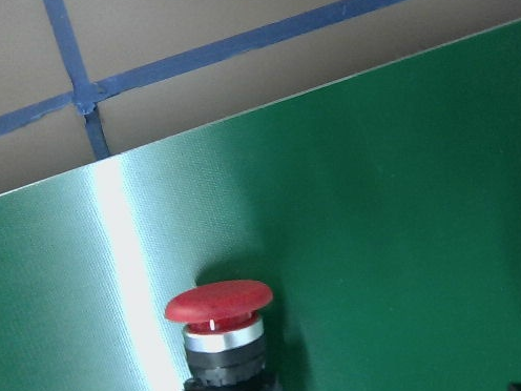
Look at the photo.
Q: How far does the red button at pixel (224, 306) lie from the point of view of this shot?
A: 6.9 inches
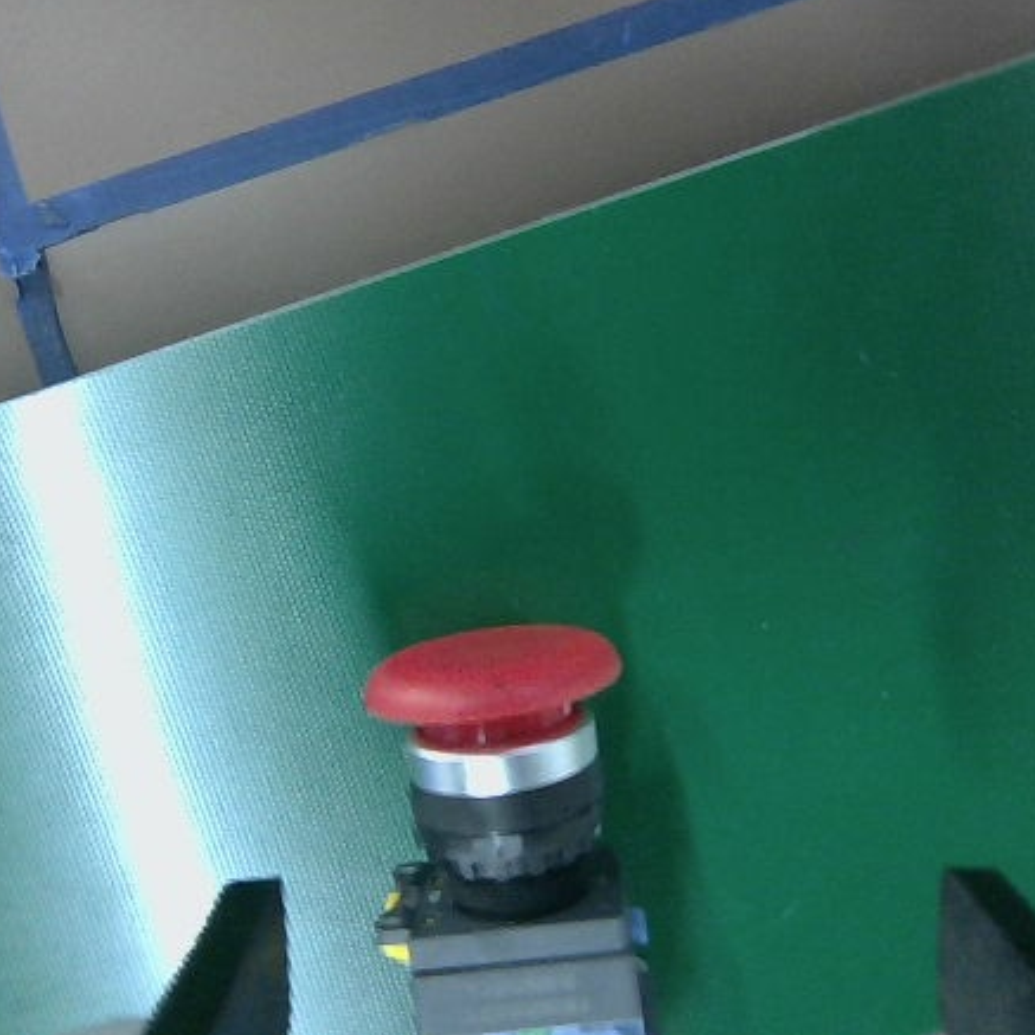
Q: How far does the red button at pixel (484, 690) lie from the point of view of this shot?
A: 6.3 inches
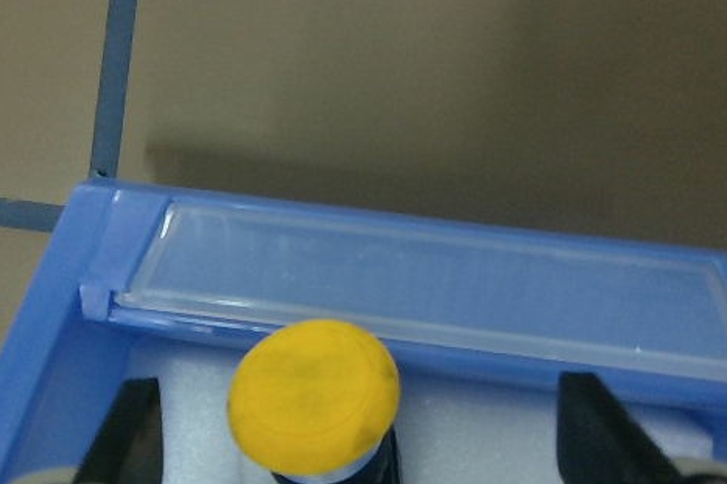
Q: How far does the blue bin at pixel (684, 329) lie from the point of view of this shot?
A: 6.9 inches
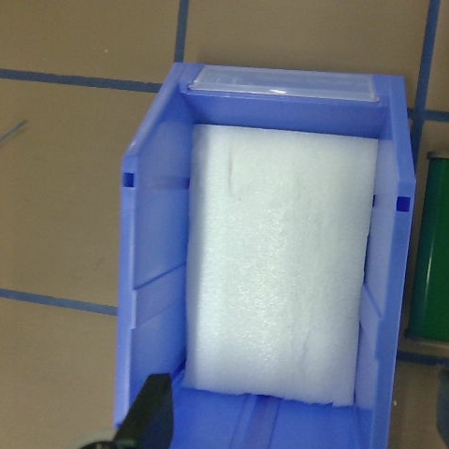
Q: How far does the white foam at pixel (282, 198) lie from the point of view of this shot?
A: 16.2 inches
